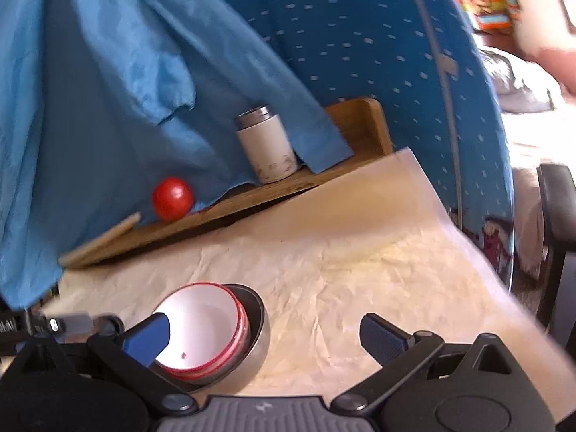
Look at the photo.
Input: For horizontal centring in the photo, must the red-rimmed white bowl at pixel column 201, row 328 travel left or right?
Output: right
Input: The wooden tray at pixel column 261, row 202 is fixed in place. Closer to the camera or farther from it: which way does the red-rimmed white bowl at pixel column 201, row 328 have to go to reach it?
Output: farther
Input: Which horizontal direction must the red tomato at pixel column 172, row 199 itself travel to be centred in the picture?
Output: right
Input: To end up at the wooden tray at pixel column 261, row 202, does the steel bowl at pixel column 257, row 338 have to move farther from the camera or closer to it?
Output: farther
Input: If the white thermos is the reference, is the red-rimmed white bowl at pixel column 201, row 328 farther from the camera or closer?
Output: closer
